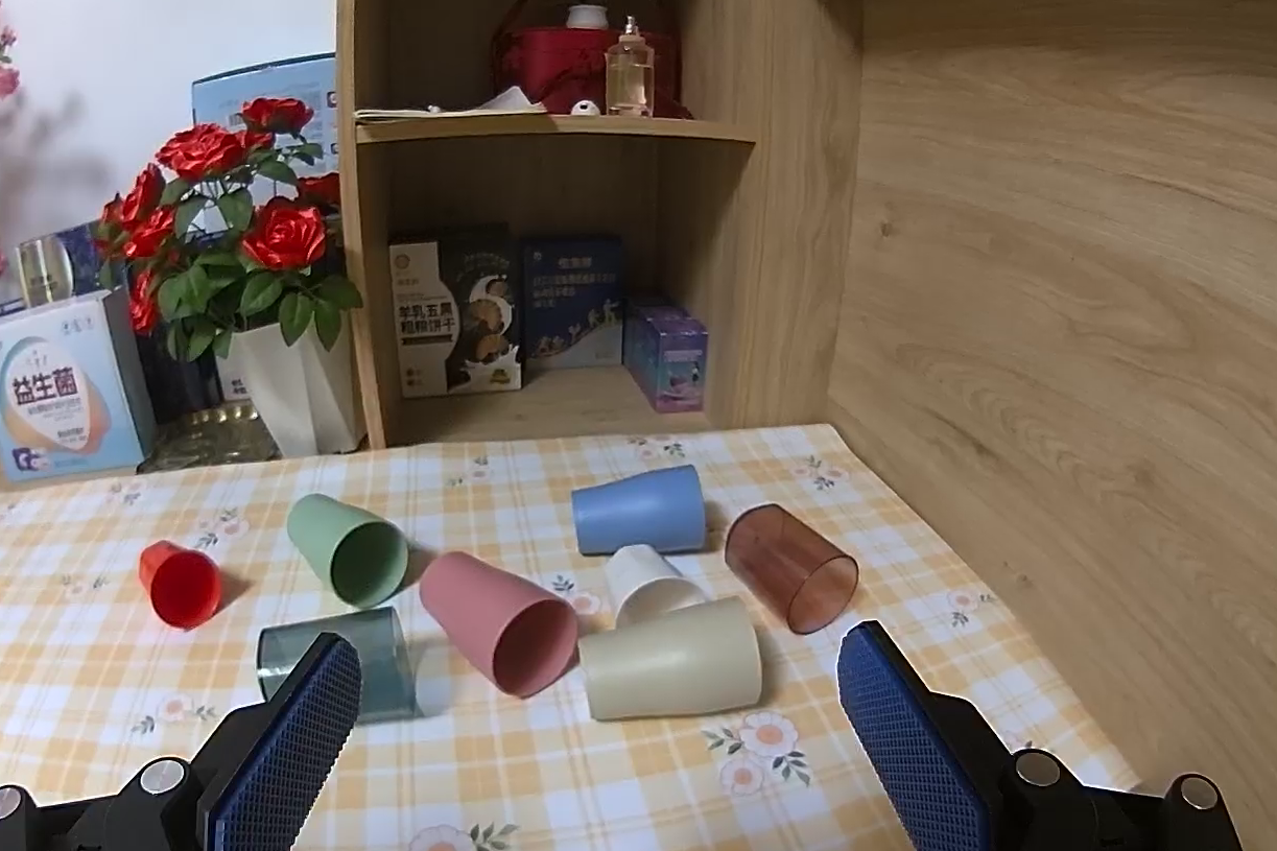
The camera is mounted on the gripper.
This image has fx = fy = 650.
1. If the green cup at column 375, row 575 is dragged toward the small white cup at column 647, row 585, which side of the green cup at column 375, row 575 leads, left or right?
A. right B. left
A.
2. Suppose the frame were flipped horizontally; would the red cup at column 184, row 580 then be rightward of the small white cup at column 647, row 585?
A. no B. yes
B.
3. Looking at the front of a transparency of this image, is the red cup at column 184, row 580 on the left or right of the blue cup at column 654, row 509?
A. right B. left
B.
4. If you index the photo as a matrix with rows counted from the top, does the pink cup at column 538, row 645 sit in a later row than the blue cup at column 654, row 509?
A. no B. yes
B.
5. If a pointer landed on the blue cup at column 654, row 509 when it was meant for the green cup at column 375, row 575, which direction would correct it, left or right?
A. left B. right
A.
